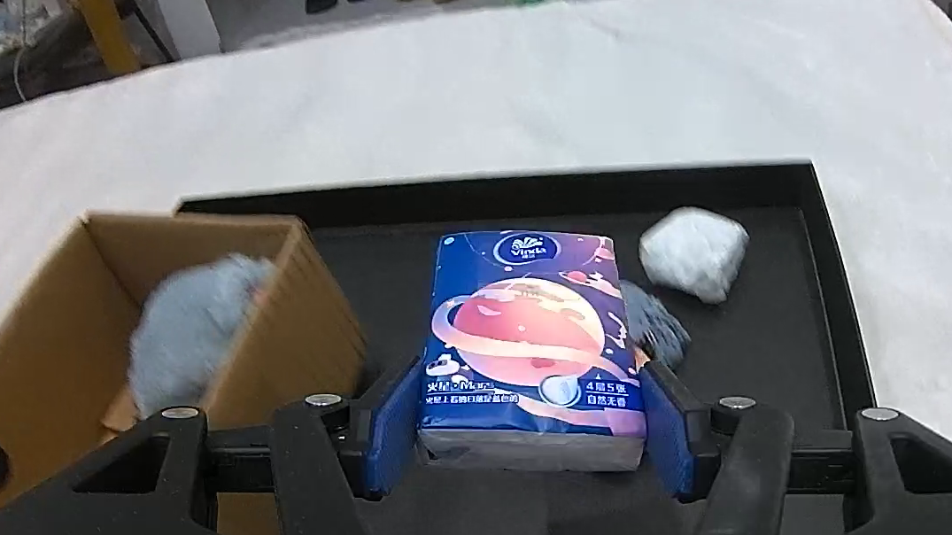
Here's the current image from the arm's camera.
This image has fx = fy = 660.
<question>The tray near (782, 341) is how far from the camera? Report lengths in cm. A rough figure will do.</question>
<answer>Depth: 27 centimetres.</answer>
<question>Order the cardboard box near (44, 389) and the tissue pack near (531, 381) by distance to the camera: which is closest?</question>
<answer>Looks like the tissue pack.</answer>
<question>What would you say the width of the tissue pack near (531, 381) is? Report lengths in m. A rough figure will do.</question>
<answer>Somewhere near 0.04 metres.</answer>
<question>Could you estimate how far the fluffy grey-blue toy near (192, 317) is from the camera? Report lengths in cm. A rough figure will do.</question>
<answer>Approximately 22 centimetres.</answer>
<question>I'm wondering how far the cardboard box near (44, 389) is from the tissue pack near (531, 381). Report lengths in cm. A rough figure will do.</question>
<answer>The distance is about 25 centimetres.</answer>
